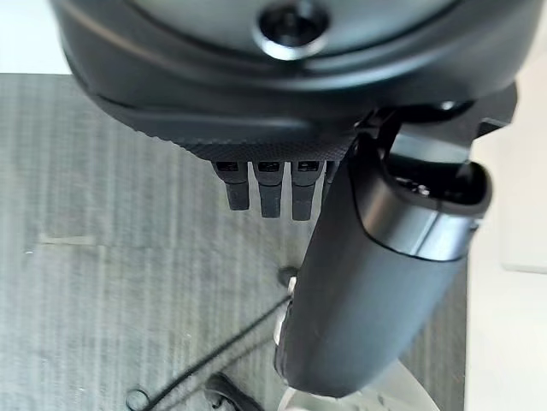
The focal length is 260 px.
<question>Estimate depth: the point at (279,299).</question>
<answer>24.0 inches.</answer>
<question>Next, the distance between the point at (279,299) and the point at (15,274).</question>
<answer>23.6 inches.</answer>
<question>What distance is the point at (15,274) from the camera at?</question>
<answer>22.9 inches.</answer>
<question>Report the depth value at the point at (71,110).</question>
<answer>23.5 inches.</answer>
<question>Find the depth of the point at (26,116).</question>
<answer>23.1 inches.</answer>
